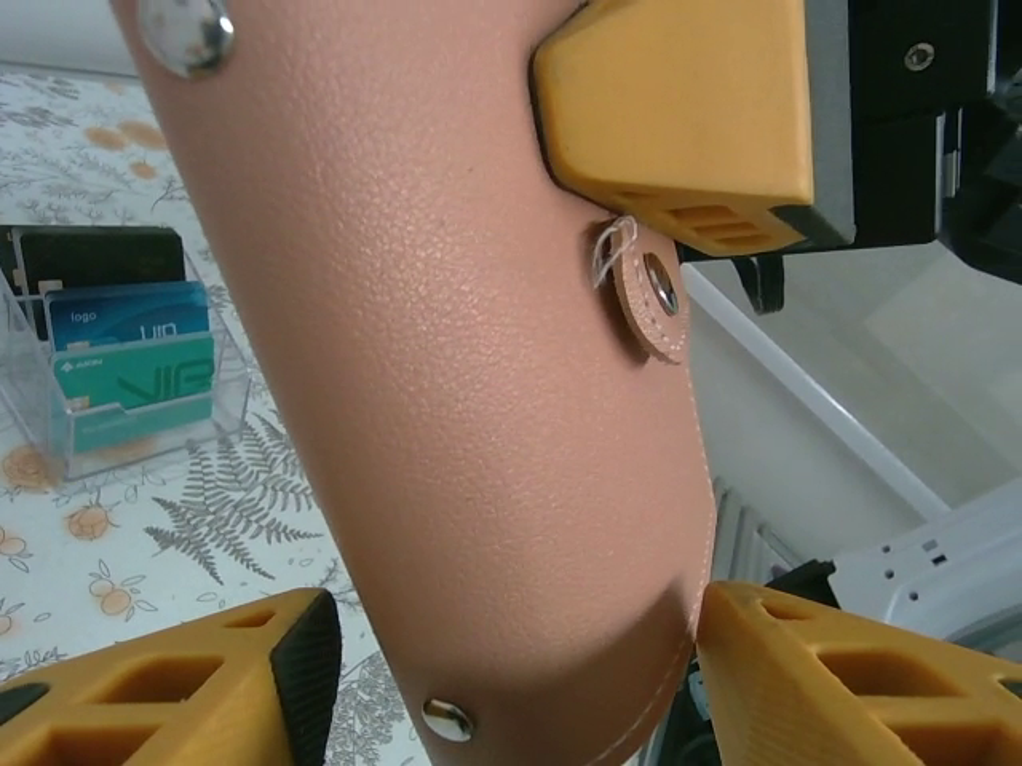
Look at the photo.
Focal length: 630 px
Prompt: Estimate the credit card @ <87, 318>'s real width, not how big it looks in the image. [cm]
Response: 3.1 cm

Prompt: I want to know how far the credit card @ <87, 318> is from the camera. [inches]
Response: 12.8 in

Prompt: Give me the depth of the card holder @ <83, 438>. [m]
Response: 0.308 m

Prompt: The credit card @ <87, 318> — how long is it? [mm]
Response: 85 mm

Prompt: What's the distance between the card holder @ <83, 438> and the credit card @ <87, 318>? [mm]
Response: 64 mm

